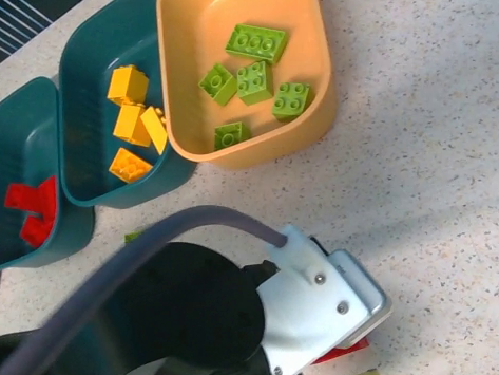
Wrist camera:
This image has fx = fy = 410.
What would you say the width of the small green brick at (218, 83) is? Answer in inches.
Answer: 1.5 inches
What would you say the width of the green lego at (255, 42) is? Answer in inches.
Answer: 1.3 inches
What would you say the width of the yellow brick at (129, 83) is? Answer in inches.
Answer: 1.7 inches
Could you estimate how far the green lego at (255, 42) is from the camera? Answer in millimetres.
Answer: 432 millimetres
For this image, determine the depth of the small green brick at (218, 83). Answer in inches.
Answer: 17.0 inches
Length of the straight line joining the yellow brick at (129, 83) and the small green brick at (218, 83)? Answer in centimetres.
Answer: 13.0 centimetres
